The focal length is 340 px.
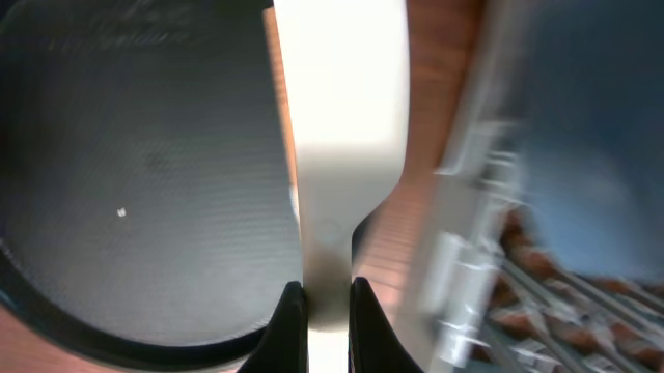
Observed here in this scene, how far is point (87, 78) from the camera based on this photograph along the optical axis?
10.72 inches

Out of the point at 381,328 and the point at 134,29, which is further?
the point at 134,29

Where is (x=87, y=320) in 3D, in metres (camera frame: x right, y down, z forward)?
(-0.218, 0.123, 0.302)

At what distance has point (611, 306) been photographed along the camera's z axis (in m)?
0.276

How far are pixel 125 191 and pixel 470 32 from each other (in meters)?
0.308

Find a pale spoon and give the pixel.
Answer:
(337, 145)

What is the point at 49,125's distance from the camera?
27.9 centimetres

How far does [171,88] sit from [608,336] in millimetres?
416

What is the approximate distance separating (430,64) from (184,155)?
0.211 m

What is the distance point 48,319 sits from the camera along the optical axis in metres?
0.302

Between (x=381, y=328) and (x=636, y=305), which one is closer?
(x=381, y=328)

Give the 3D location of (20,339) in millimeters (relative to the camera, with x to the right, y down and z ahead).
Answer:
(-287, 144, 311)

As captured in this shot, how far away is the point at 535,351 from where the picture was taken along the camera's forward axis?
285 millimetres

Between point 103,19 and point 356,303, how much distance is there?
30.7 cm

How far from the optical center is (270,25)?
262mm

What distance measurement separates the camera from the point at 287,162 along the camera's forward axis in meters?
0.275

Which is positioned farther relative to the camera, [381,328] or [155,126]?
[155,126]

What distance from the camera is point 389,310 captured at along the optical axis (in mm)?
288
